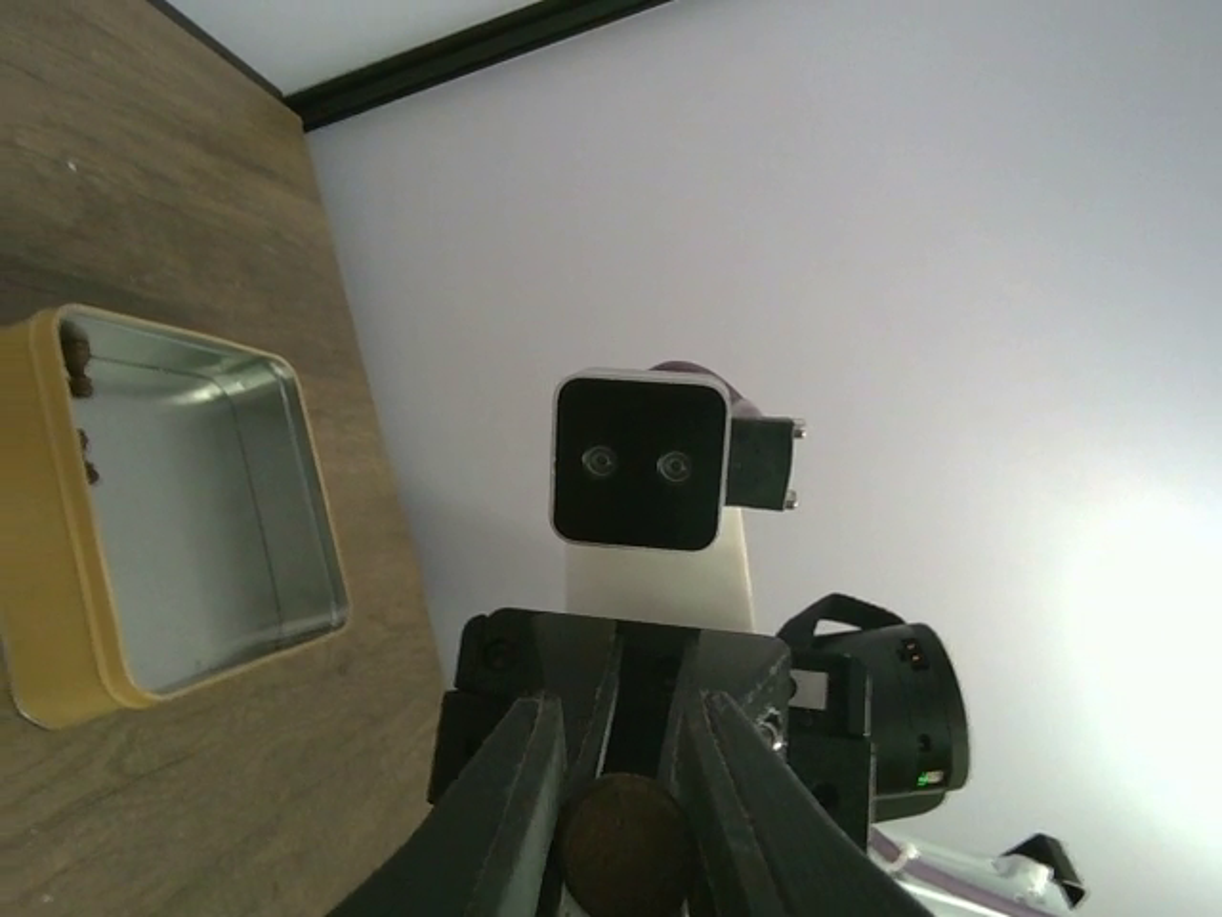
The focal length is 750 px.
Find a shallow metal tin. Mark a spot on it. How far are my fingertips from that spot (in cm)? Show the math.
Where the fingertips would meet: pixel (623, 737), depth ~ 9.5 cm
Shallow metal tin: pixel (210, 535), depth ~ 45.6 cm
Forward = object depth - fingertip depth = 45.6 - 9.5 = 36.1 cm
Right of the fingertips ~ -25.1 cm
Down from the fingertips ~ 0.9 cm
Total distance = sqrt(forward**2 + right**2 + down**2) = sqrt(36.1**2 + (-25.1)**2 + 0.9**2) = 44.0 cm
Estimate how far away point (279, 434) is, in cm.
49.4
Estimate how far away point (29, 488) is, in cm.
31.6
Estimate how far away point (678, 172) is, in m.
0.734
